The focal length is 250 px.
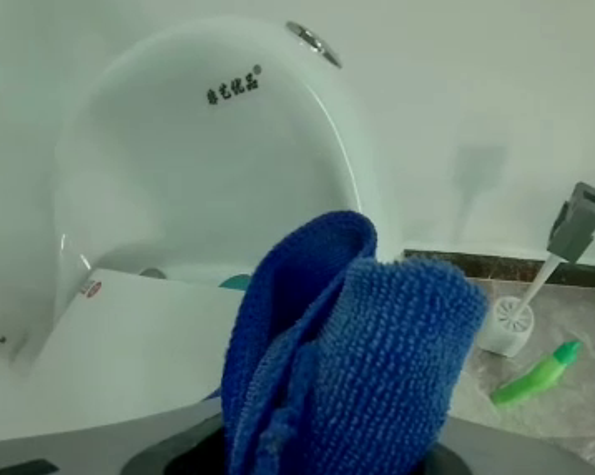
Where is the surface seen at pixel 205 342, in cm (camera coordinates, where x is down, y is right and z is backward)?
(7.2, -6.5, -15.9)

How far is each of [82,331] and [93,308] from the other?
0.028m

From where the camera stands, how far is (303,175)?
0.508 feet

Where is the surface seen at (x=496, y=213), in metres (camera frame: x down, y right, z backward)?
(-0.064, 0.428, -0.464)

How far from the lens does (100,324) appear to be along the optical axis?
0.199 metres

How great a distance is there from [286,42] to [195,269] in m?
0.202

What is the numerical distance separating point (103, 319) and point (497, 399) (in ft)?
2.205

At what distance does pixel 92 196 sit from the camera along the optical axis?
0.808 ft

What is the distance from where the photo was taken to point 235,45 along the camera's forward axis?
13.8 cm

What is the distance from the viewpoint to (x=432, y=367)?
0.142 ft

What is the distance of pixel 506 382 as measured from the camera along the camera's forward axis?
0.393m

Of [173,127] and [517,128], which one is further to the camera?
[517,128]

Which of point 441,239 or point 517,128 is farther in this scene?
point 441,239

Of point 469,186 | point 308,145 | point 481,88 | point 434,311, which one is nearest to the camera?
point 434,311

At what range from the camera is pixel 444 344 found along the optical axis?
4.5 centimetres

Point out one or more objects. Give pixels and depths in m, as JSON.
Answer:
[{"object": "cistern", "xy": [216, 135], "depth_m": 0.174}]

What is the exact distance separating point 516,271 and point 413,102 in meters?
0.510

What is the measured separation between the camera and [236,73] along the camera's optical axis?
0.145 metres
